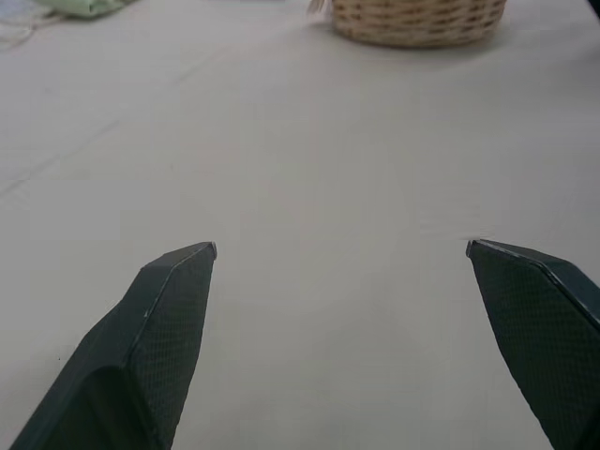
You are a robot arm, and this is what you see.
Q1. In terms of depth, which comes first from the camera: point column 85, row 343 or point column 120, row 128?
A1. Point column 85, row 343.

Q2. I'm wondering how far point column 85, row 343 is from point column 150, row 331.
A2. Approximately 10 mm.

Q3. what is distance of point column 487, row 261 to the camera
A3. Approximately 93 mm.

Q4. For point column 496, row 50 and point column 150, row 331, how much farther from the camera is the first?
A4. Approximately 286 mm.

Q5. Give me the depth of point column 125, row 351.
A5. Approximately 57 mm.

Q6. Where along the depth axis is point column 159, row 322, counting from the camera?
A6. Approximately 65 mm.

